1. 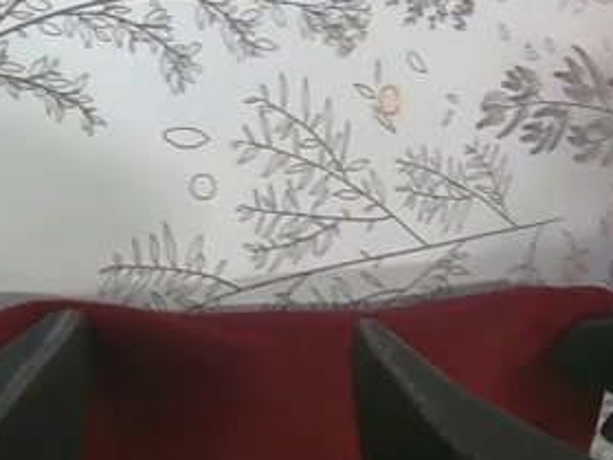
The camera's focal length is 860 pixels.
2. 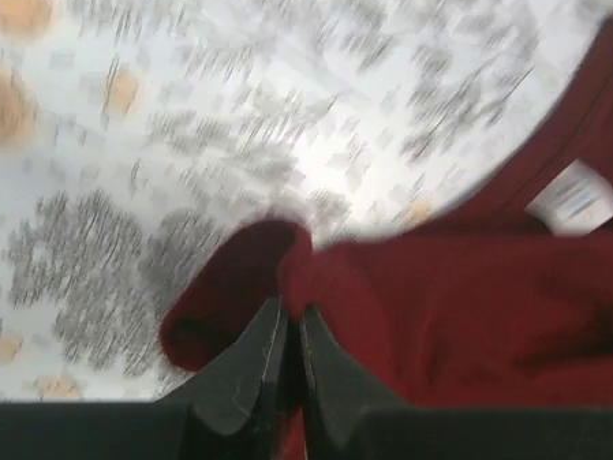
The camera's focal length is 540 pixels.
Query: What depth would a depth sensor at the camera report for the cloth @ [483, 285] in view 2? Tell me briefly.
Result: Somewhere near 24.8 cm.
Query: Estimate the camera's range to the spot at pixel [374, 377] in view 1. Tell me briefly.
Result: 12.9 cm or so.
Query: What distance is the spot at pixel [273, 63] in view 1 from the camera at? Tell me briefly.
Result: 19.2 cm or so.
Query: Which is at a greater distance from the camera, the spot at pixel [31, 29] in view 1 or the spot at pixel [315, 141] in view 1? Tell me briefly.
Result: The spot at pixel [315, 141] in view 1 is the farther one.
